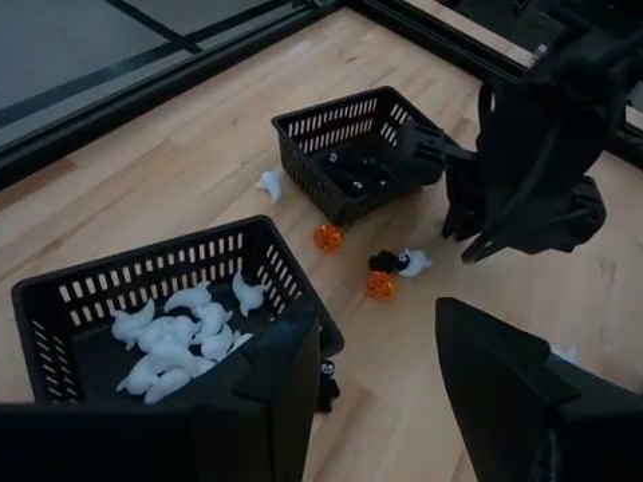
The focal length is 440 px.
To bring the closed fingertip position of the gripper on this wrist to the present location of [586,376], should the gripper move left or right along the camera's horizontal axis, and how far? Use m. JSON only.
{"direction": "right", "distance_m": 0.024}

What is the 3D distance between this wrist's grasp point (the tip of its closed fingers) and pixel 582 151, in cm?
16.8

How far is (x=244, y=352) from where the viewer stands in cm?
7.5

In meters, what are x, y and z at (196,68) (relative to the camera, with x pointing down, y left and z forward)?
(-0.180, 0.130, 0.463)

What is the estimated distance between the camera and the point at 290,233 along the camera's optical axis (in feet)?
1.232

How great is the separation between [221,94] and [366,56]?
229mm

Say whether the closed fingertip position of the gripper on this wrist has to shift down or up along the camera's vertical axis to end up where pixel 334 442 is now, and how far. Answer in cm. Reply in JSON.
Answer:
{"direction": "down", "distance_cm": 11.1}

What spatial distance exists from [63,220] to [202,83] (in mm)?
218

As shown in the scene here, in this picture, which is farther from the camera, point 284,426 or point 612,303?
point 612,303

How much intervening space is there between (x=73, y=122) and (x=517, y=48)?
691 mm

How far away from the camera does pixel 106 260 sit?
264mm

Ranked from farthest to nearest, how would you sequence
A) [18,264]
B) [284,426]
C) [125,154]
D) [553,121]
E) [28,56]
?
[28,56] > [125,154] > [18,264] > [553,121] > [284,426]

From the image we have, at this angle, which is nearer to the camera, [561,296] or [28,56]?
[561,296]

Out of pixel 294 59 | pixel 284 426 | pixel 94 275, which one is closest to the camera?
pixel 284 426

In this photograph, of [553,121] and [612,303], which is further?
[612,303]

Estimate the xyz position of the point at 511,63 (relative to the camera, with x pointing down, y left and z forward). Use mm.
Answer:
(-269, -288, 639)

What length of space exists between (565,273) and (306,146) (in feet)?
0.954

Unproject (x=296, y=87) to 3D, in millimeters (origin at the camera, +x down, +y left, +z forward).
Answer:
(-179, 28, 510)

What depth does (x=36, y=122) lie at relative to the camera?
4.773ft

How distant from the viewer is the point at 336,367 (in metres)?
0.311

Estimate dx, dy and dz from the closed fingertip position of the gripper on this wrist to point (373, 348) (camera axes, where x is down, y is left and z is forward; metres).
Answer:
(0.062, -0.022, 0.217)

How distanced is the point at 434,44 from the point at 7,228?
58.3cm

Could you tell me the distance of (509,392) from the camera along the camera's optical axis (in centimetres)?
6.9

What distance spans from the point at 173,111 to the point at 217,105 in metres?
0.046

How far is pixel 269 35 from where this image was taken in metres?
0.547

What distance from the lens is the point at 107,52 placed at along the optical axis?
5.733 feet

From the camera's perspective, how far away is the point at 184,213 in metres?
0.363
